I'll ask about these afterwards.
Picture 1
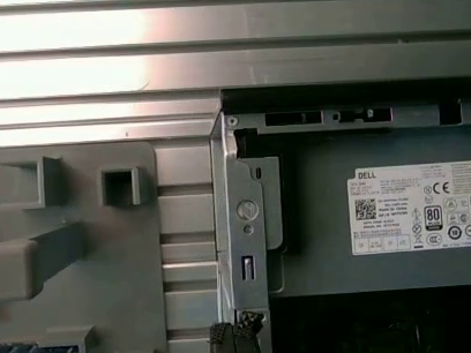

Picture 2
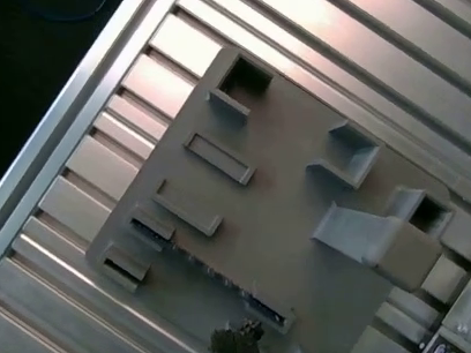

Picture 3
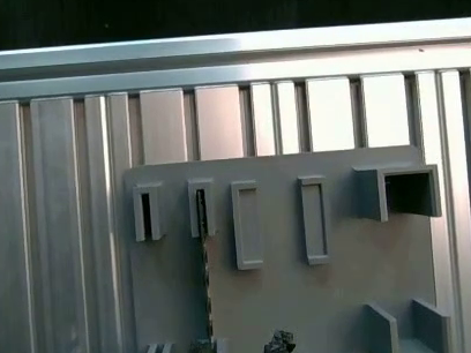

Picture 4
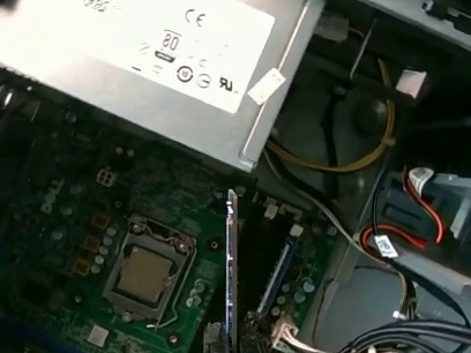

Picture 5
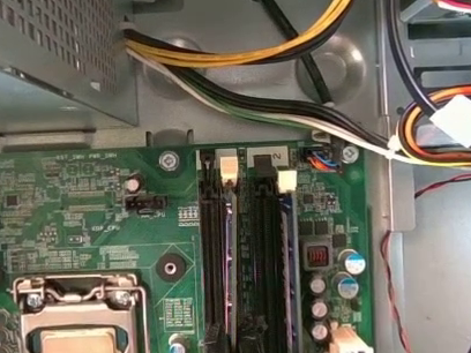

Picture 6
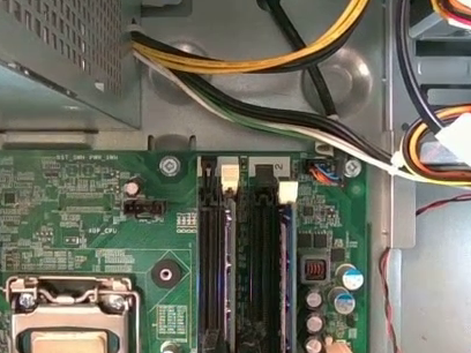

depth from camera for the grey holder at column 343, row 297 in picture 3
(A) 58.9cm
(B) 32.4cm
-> (B)
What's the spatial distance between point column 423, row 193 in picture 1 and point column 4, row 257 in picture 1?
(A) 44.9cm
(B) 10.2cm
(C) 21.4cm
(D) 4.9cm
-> (C)
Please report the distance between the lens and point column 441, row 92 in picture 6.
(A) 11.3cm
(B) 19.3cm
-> (B)
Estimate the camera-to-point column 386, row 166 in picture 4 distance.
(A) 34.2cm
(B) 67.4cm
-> (A)
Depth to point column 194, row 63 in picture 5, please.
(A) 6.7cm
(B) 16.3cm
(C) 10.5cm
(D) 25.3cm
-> (B)
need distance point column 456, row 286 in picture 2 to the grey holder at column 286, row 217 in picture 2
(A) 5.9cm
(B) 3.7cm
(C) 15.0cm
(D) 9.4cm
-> (C)
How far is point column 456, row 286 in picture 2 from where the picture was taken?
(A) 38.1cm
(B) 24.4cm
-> (A)
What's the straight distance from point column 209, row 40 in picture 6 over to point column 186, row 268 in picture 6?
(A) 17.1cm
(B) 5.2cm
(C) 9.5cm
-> (C)
